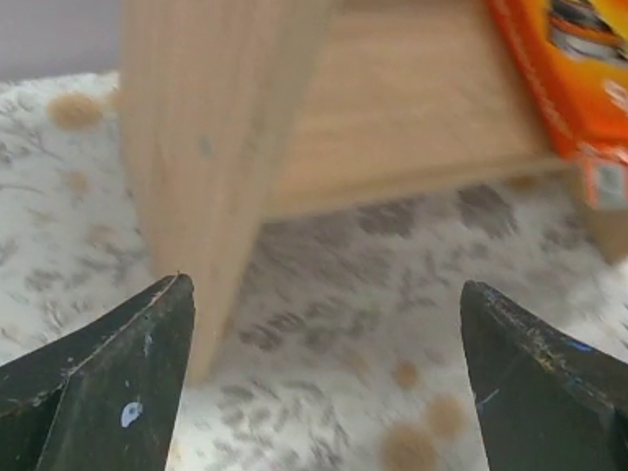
What depth does the camera see the surface at (61, 250) at?
=> 17.4 inches
How far into the scene is the surface at (224, 8), counting from the camera?
=> 8.5 inches
So how far is the surface at (309, 316) from the surface at (216, 445)?
=> 4.3 inches
depth from camera for the surface at (271, 131)
=> 8.2 inches
